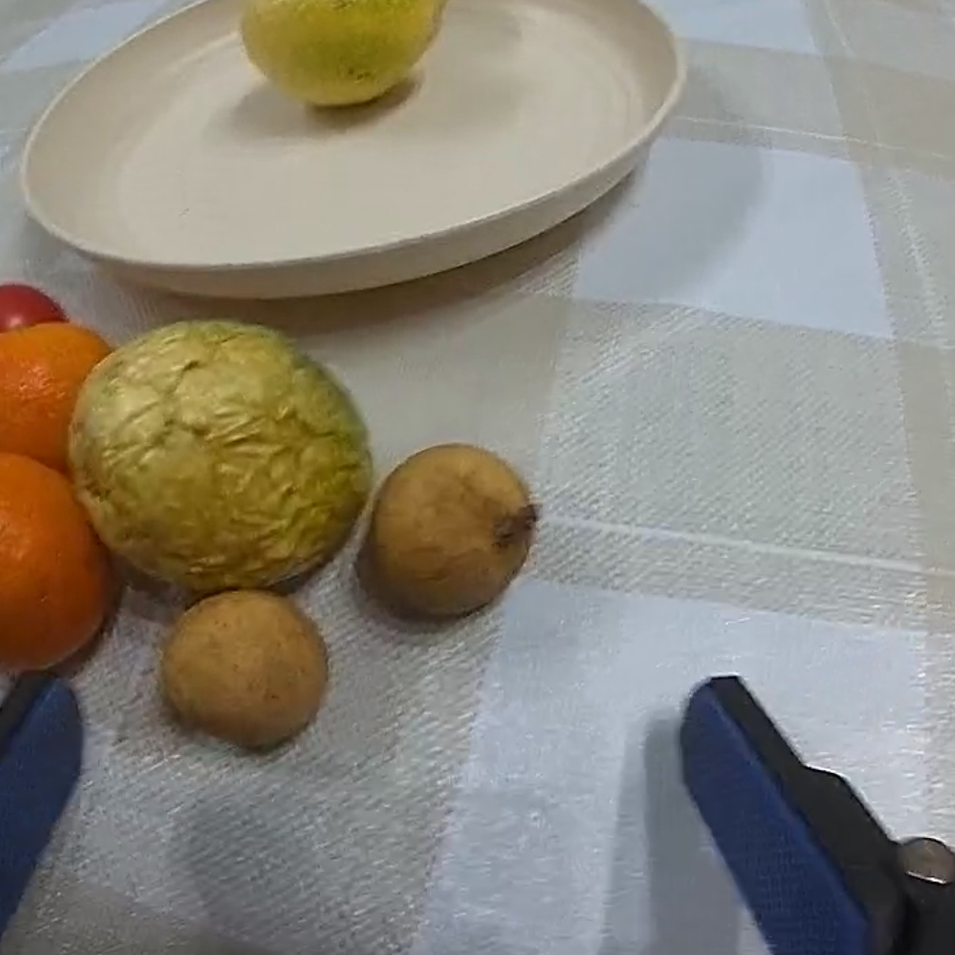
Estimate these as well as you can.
Would a negative result for the width of the small brown round fruit located at (246, 655) minus the width of the wrinkled yellow-green fruit located at (216, 452) indicate a calculation mistake?
Answer:
No
Which would take more wrapping paper to cover completely, the small brown round fruit located at (246, 655) or the wrinkled yellow-green fruit located at (216, 452)?
Answer:
The wrinkled yellow-green fruit
Using screen coordinates where y increases downward, is the dy needed to move a cursor from the small brown round fruit located at (246, 655) to the wrinkled yellow-green fruit located at (216, 452) negative or positive?
Answer:
Negative
